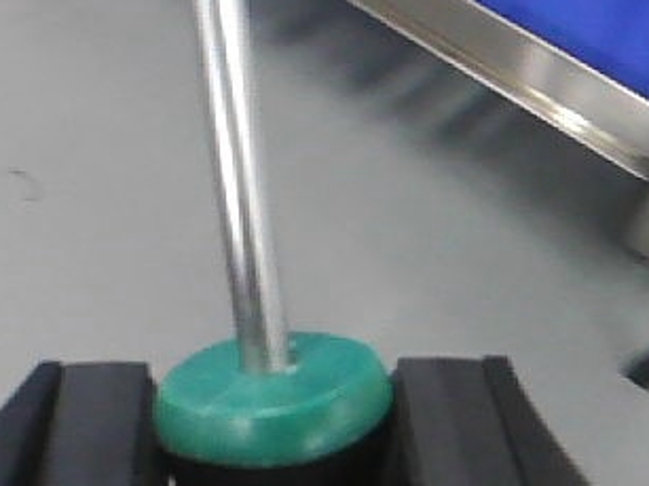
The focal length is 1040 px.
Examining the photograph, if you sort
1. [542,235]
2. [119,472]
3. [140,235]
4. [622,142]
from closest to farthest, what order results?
[119,472] → [622,142] → [140,235] → [542,235]

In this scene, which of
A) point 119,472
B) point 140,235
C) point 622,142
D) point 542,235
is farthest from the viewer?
point 542,235

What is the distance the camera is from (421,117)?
1765 millimetres

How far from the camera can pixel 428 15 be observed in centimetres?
146.7

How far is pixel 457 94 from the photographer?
1822 mm

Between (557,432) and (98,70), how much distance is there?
91.7cm

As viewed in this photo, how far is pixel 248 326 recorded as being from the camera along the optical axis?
0.371 feet

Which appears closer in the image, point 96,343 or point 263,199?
point 263,199

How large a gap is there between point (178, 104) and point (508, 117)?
1.852 feet

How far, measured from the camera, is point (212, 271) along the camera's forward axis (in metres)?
1.489

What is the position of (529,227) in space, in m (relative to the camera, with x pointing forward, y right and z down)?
(1.646, 0.318, -0.026)

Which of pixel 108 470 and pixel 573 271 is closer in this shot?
pixel 108 470

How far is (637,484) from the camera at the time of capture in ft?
4.562

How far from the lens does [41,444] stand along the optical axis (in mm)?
103

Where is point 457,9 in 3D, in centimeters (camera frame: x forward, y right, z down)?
(142.9, 18.3, -32.2)

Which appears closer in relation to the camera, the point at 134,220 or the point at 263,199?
the point at 263,199

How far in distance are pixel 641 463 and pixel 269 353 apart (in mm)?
1391

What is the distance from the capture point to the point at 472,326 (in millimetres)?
1506

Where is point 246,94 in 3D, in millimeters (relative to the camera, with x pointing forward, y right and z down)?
(109, -8, -16)

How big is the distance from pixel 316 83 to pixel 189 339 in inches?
22.36

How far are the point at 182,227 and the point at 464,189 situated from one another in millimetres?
457

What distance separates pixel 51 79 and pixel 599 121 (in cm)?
86.9

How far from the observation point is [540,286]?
157.3 centimetres
